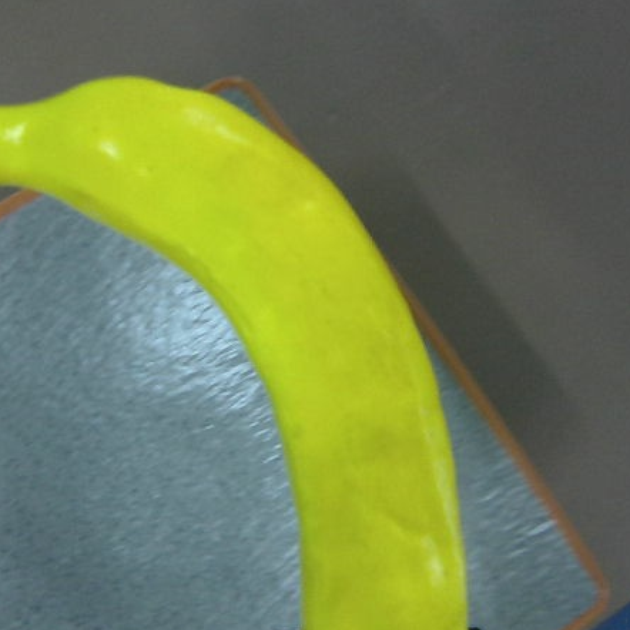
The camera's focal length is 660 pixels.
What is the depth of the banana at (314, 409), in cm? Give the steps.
Physical span ≈ 13.5 cm
Edges: (52, 97), (465, 588)
Span in pixels = √((465 - 52)² + (588 - 97)²) = 642 px
Distance from the camera = focal length × physical span / span in pixels = 660 × 13.5 / 642 = 13.9 cm
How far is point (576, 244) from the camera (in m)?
0.284
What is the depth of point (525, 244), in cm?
28.2
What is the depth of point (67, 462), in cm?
21.2
